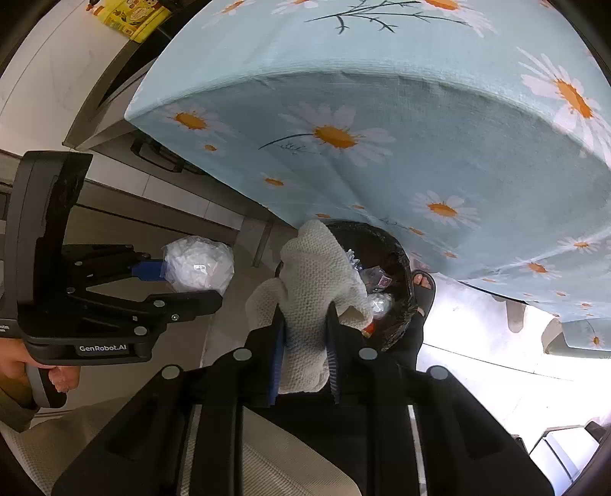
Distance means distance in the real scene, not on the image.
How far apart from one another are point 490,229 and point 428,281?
2.327ft

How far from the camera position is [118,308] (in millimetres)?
98

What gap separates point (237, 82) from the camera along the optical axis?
0.083 m

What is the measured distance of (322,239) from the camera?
0.130 m

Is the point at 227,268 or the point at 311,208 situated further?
the point at 311,208

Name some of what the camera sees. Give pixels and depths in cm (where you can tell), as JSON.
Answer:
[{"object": "dark sandal", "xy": [421, 286], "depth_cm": 75.4}, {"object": "beige knitted cloth", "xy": [314, 266], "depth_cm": 12.1}, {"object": "bin", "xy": [401, 258], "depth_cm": 35.0}, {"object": "yellow box", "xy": [130, 15]}]

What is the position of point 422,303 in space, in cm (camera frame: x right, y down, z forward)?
(42.3, 17.9, 73.8)

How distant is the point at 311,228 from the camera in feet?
0.437

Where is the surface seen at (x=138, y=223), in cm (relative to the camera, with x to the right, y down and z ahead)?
(-54.6, -9.7, 63.4)

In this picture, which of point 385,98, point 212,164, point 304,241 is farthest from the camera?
point 212,164

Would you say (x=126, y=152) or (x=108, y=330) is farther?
(x=126, y=152)

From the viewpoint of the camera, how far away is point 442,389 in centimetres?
5.6

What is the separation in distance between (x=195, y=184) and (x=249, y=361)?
2.657 feet

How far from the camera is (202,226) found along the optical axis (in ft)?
2.974

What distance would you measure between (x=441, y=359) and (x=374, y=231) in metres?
0.731

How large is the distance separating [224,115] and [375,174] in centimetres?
10.5

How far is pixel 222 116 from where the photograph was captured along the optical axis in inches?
4.79

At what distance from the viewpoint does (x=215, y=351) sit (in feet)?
3.604
